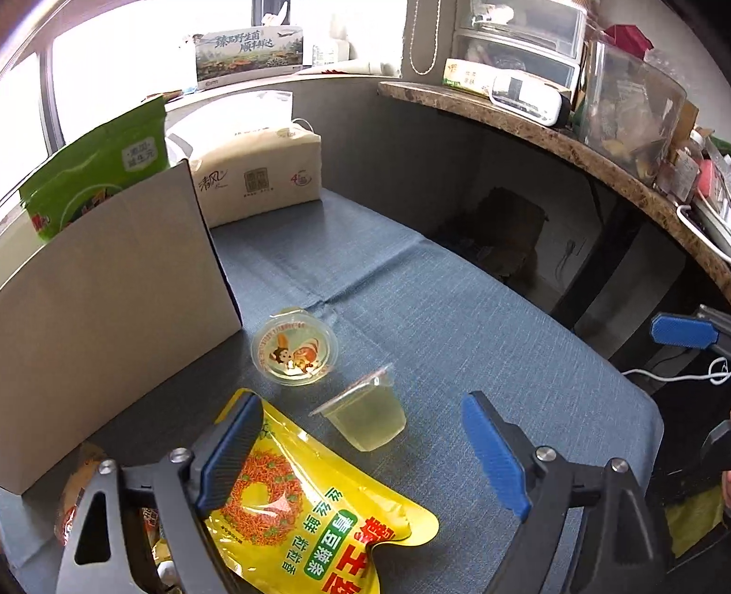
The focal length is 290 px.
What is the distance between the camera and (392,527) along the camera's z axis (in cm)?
8.8

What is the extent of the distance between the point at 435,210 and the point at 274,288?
842 millimetres

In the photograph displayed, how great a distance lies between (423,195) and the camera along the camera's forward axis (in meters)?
0.83

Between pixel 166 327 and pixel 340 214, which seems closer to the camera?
pixel 166 327

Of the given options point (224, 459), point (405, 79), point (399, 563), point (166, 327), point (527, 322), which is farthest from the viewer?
point (405, 79)

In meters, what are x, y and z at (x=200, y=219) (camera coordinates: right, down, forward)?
(-0.080, -0.039, 0.120)

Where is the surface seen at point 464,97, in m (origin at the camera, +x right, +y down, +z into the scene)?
(0.177, -0.364, 0.408)

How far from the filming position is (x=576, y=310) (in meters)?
0.71

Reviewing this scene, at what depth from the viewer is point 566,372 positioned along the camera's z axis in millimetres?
173

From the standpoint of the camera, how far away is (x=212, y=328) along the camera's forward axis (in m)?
0.16

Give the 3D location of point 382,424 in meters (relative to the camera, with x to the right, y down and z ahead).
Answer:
(0.008, 0.062, 0.130)

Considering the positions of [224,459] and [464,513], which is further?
[464,513]

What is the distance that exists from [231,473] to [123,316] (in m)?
0.10

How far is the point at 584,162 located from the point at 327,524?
0.49m

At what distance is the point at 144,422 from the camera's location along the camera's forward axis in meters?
0.13

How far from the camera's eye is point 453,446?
0.455 feet

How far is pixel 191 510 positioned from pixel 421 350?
0.16 meters

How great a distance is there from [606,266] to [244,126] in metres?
0.85

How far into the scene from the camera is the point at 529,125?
32.8 cm

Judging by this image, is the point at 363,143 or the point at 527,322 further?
the point at 363,143

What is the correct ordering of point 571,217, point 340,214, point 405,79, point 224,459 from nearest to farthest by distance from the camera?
point 224,459
point 340,214
point 405,79
point 571,217

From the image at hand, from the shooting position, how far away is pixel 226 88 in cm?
36.3

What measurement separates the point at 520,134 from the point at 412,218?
52.0 cm
